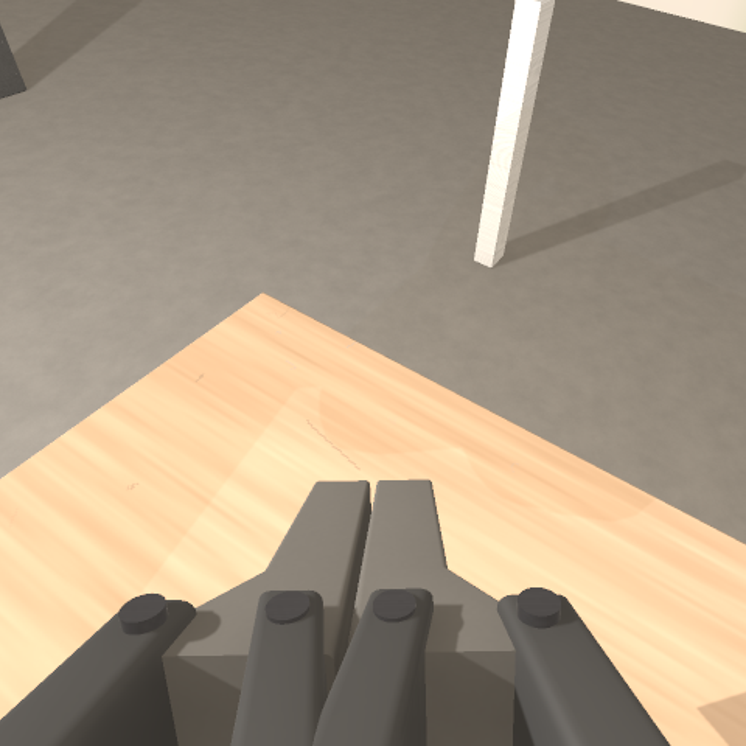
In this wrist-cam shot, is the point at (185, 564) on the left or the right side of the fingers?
left
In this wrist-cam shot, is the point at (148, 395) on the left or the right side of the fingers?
left
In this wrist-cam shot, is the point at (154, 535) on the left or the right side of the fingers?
left
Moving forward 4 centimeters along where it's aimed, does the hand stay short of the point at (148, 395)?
Yes.
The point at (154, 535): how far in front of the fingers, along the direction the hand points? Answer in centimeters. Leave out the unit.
5.0
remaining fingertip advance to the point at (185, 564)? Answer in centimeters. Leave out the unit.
4.3
